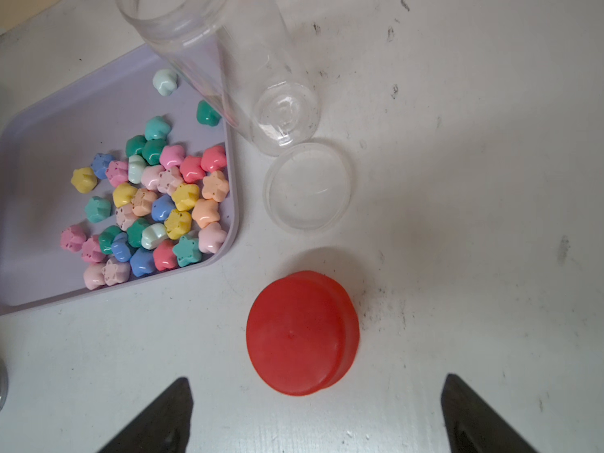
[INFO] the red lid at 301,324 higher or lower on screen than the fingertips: higher
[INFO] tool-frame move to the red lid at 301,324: 0.6 cm left / 2.8 cm down / 6.3 cm forward
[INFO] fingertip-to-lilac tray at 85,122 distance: 36.5 cm
